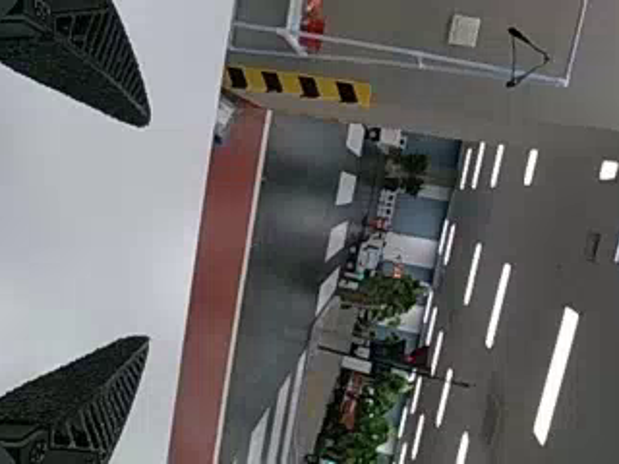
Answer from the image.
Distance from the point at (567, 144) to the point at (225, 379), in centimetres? 288.3 centimetres.
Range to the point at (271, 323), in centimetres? 440.7 centimetres.
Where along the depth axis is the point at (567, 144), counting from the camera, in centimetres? 215.4 centimetres.
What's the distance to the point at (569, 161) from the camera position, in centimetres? 447.9 centimetres.
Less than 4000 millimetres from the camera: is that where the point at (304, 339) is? No.
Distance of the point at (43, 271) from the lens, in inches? 12.4 inches.
